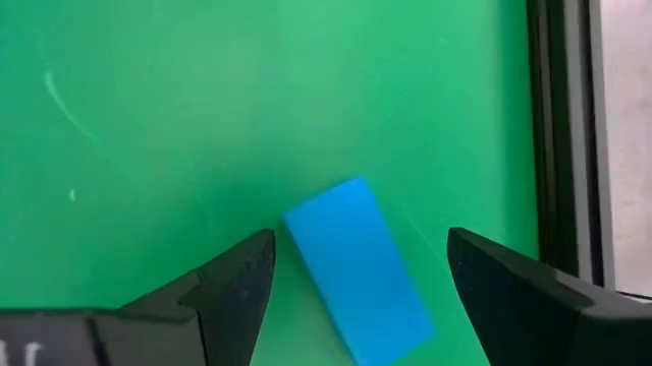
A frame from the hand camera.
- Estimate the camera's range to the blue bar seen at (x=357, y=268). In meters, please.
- 0.104 meters
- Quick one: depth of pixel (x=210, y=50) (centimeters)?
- 10.9 centimeters
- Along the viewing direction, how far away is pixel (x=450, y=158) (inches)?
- 5.1 inches
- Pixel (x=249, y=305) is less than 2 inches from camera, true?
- No
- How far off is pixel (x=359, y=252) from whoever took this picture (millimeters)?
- 105 millimeters
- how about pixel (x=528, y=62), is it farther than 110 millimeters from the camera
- Yes
